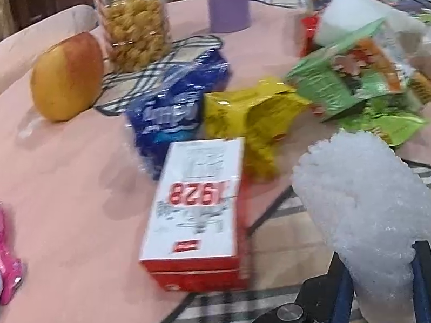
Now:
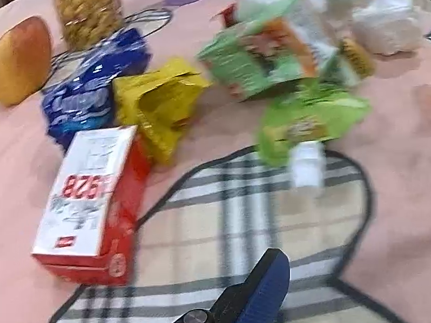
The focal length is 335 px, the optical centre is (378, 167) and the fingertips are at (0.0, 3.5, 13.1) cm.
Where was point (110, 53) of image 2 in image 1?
[195, 70]
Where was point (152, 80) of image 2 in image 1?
[253, 96]
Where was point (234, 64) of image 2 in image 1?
[321, 84]
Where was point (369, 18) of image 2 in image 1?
[426, 47]
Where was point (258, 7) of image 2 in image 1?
[342, 32]
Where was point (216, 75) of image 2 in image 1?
[302, 95]
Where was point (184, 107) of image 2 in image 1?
[285, 122]
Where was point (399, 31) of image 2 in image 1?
out of view
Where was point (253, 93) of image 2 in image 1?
[337, 111]
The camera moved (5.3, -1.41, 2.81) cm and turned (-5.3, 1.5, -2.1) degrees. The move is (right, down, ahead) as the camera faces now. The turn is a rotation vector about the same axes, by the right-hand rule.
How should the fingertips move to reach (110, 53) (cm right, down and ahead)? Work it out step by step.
Match in image 1: (195, 70)
Lens distortion: too large to triangulate
Depth by eye ≈ 16.6 cm
Right of the camera ≈ -18.6 cm
Down from the camera ≈ -7.9 cm
From the fingertips = (right, down, depth) - fingertips = (-18.6, -7.9, 16.6) - (0.0, 3.5, 13.1) = (-18.6, -11.4, 3.5) cm
Between the fingers? no
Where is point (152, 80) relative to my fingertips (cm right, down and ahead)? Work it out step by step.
Match in image 1: (253, 96)
Lens distortion: too large to triangulate
Depth by eye ≈ 16.2 cm
Right of the camera ≈ -13.6 cm
Down from the camera ≈ -5.2 cm
From the fingertips = (right, down, depth) - fingertips = (-13.6, -5.2, 16.2) - (0.0, 3.5, 13.1) = (-13.6, -8.7, 3.1) cm
Between the fingers? no
